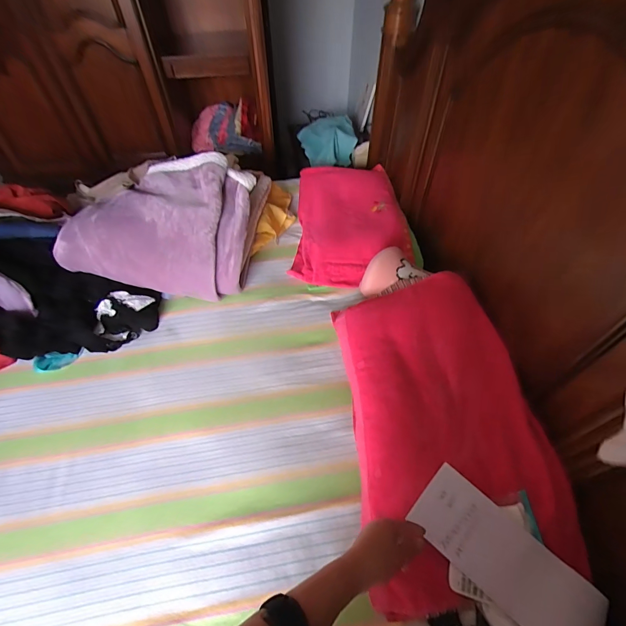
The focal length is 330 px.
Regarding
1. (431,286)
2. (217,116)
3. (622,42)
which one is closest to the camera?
(622,42)

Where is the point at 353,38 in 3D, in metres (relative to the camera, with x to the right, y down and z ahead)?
(0.261, -1.760, 2.136)

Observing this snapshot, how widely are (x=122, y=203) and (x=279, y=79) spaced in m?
1.477

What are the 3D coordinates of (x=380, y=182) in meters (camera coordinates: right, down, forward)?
(0.276, -0.531, 1.357)

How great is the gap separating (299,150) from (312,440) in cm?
153.2

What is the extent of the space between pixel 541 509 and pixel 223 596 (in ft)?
2.033

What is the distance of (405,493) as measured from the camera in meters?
0.647

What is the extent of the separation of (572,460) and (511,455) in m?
0.100

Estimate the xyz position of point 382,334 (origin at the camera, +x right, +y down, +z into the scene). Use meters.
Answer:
(0.177, 0.056, 0.854)

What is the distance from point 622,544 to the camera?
0.592 m

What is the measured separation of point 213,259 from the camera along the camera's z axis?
990 mm

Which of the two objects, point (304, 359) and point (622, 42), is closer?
point (622, 42)

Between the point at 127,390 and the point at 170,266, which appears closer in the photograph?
the point at 127,390

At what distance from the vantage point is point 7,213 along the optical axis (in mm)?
1108

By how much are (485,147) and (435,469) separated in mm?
757

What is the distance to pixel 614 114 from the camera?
508 millimetres

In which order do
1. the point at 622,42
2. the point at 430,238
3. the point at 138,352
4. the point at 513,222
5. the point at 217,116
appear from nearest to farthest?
the point at 622,42, the point at 513,222, the point at 138,352, the point at 430,238, the point at 217,116

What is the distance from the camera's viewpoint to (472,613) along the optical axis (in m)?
0.594

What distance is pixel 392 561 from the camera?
17.51 inches

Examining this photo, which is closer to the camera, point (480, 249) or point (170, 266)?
point (480, 249)

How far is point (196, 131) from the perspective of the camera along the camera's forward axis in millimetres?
2175

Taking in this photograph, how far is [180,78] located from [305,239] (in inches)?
54.09

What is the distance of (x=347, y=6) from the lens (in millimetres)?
2008
